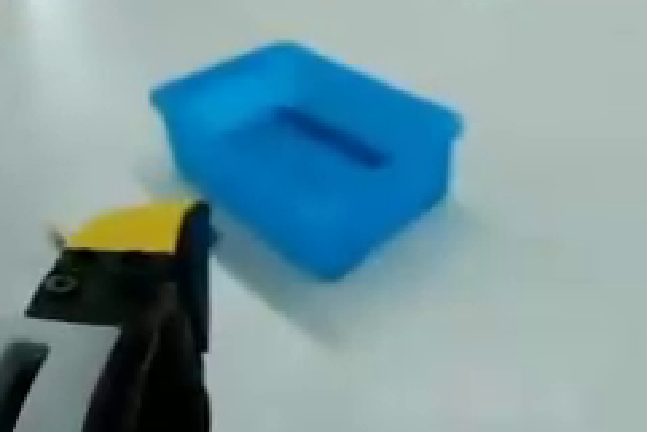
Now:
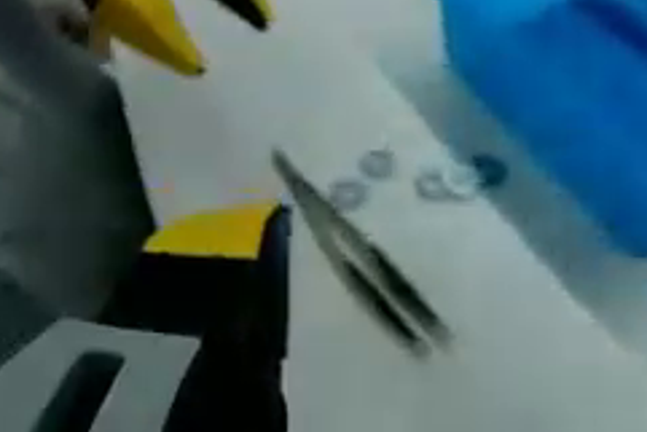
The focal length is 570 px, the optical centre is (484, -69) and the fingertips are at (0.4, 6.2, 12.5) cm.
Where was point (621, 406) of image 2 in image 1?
[327, 390]
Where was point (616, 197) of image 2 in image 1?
[292, 234]
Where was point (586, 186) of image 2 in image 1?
[278, 236]
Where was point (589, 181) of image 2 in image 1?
[279, 232]
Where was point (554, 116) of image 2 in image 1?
[254, 192]
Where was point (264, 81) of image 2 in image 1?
[35, 181]
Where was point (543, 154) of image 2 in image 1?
[249, 219]
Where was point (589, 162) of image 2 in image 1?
[278, 218]
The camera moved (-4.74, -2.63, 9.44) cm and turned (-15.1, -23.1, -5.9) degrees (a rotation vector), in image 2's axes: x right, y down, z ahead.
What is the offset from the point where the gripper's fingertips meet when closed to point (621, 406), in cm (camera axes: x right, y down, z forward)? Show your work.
In image 1: (327, 390)
Lens distortion: too large to triangulate
Depth by eye ≈ 13.7 cm
Right of the camera ≈ 4.6 cm
Down from the camera ≈ 15.9 cm
Offset = (right, down, depth) - fingertips = (4.6, 15.9, 13.7) - (0.4, 6.2, 12.5) = (4.2, 9.7, 1.2) cm
Would the fingertips close on that exact spot? no
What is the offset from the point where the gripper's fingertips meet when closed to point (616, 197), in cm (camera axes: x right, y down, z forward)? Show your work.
In image 1: (292, 234)
Lens distortion: too large to triangulate
Depth by eye ≈ 19.1 cm
Right of the camera ≈ 4.9 cm
Down from the camera ≈ 9.8 cm
Offset = (right, down, depth) - fingertips = (4.9, 9.8, 19.1) - (0.4, 6.2, 12.5) = (4.5, 3.6, 6.6) cm
Would the fingertips close on that exact spot? no
